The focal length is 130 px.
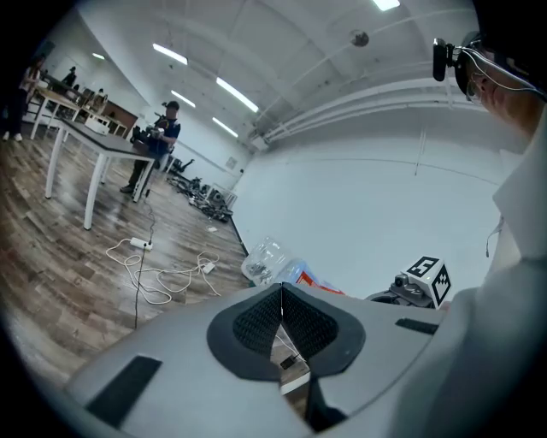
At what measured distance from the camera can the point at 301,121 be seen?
7.639 feet

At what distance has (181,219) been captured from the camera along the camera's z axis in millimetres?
2151

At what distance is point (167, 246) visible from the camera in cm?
130.2

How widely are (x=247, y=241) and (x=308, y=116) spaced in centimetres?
281.1

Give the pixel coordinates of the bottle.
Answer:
(266, 260)

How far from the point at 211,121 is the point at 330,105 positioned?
547.0 centimetres

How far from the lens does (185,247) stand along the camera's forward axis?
5.022ft

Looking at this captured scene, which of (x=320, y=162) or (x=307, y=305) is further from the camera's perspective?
(x=320, y=162)

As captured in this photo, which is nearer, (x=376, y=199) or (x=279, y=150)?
(x=376, y=199)

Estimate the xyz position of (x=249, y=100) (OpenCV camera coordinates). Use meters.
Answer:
(-0.688, -2.820, 2.447)

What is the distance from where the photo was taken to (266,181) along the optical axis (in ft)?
11.314

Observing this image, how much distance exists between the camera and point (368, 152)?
1424mm

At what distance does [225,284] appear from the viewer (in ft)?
4.632

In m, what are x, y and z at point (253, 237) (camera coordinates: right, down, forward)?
(-0.522, 0.386, 2.638)

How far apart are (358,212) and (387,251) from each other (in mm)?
497

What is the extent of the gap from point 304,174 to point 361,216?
1379 millimetres

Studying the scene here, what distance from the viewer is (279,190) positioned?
269.9cm

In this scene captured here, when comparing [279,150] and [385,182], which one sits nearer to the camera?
[385,182]
